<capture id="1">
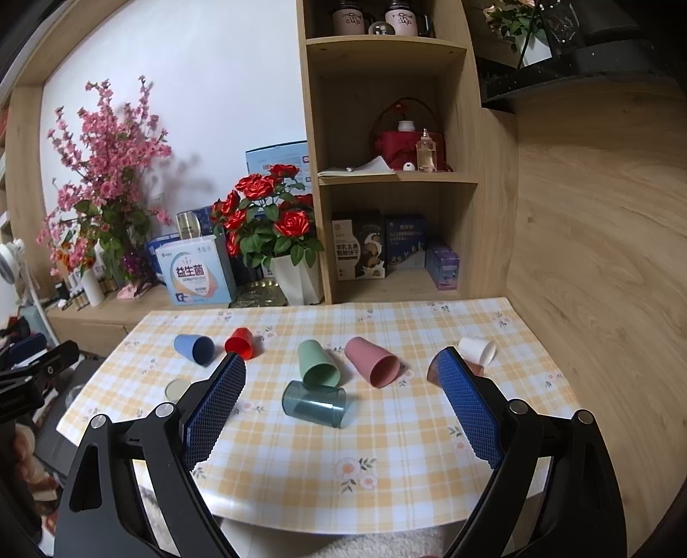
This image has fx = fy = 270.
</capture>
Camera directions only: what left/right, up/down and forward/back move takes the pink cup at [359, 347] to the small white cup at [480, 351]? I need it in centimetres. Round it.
24 right / 1 down / 5 back

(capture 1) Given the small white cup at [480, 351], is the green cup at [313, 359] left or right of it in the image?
left

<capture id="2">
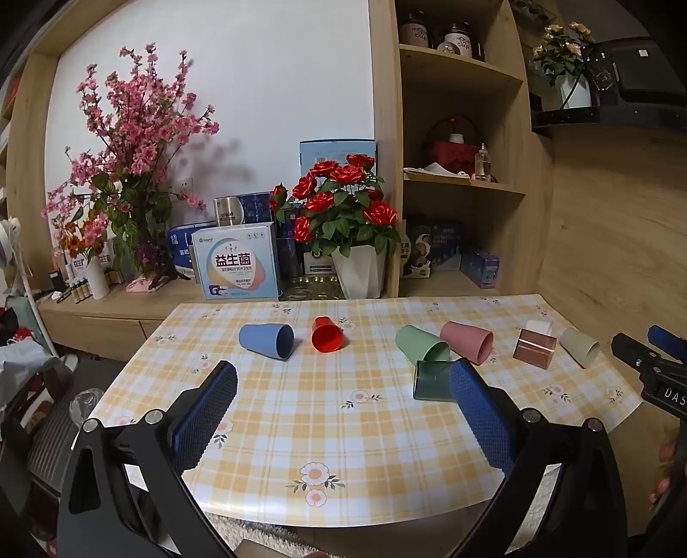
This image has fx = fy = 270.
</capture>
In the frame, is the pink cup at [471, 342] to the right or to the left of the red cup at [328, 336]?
right

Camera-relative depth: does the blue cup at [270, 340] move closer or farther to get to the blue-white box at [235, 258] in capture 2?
farther

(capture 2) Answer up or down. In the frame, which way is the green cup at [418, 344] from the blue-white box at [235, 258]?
down

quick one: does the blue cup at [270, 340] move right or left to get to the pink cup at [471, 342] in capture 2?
right

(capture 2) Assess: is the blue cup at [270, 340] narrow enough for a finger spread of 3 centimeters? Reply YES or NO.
NO

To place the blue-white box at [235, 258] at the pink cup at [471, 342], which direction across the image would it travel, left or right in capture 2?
right

